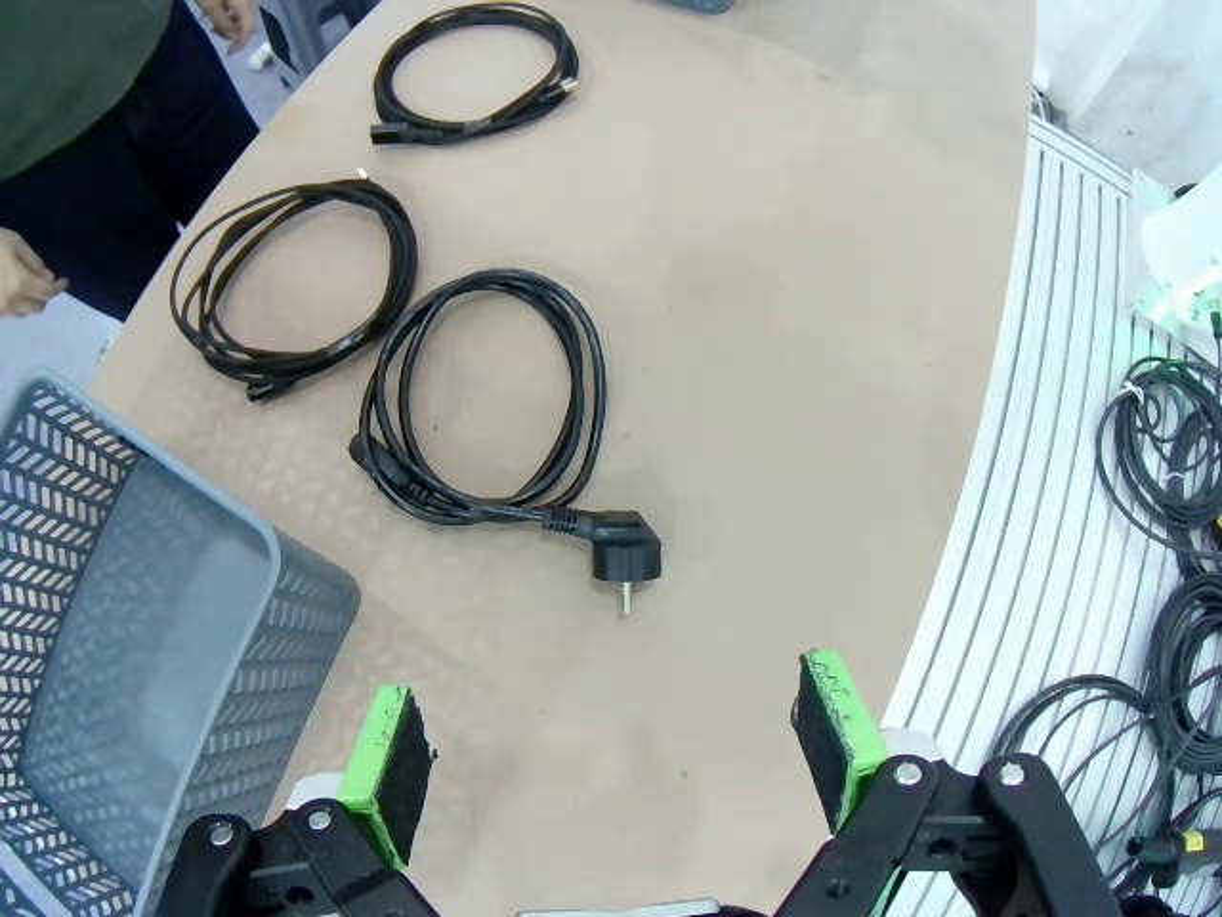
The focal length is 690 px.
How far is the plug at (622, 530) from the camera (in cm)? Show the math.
True span: about 3.5 cm
Edges: (592, 559), (640, 514)
Span in the image = sqrt((640 - 592)^2 + (559 - 514)^2) = 66 px
Depth = focal length * true span / span in the image = 690 * 3.5 / 66 = 36.6 cm
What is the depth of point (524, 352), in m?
0.424
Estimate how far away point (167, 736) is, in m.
0.354
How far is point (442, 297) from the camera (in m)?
0.415
